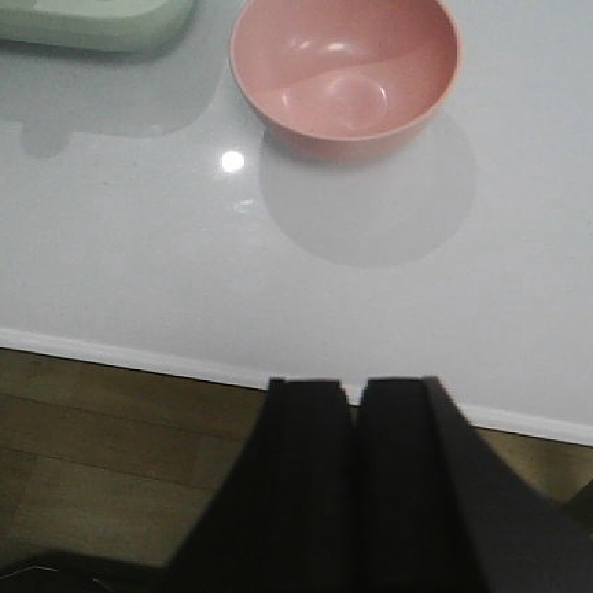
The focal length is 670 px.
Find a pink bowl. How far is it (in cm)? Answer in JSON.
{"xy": [343, 50], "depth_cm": 44.6}
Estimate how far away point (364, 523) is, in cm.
8.0
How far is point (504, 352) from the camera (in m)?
0.376
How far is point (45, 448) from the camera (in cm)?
110.7
